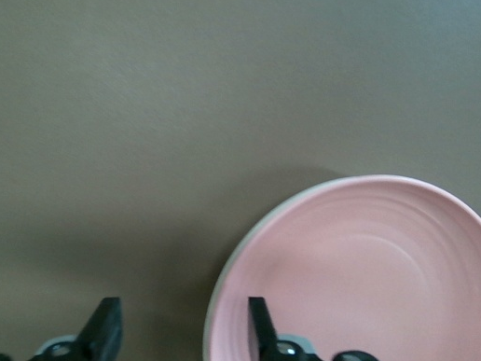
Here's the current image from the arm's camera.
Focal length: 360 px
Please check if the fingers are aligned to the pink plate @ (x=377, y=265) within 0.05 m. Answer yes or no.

No.

